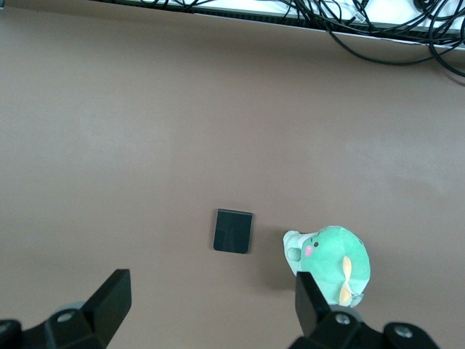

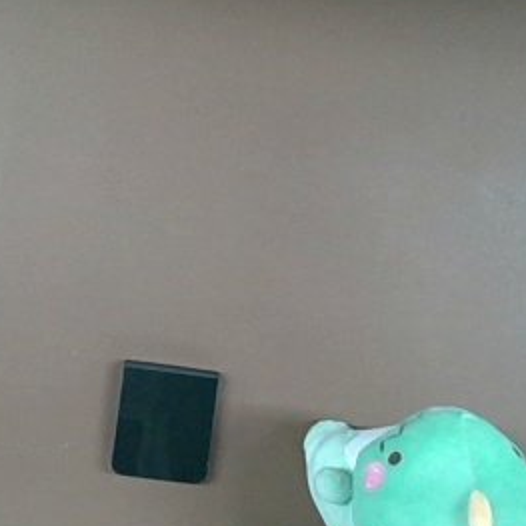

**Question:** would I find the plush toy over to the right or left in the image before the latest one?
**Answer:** Right.

